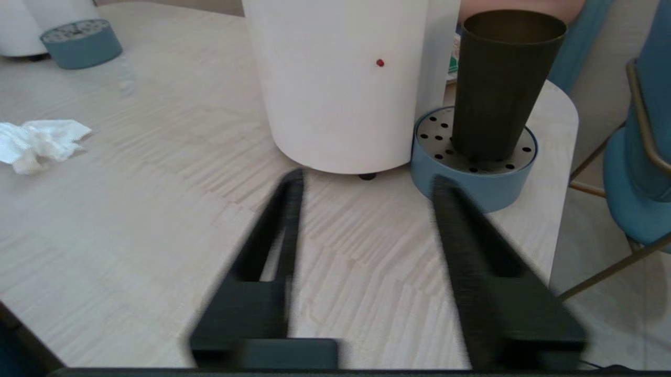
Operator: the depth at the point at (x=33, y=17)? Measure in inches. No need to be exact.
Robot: Around 25 in.
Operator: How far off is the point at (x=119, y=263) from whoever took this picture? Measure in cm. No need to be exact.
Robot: Around 32 cm.
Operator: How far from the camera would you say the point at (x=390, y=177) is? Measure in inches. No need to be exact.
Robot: Around 15 in.
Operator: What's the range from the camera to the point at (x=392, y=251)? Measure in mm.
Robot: Around 317 mm.
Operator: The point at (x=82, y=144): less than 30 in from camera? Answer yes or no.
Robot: Yes.
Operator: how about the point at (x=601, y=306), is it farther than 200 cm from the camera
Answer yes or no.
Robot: No.
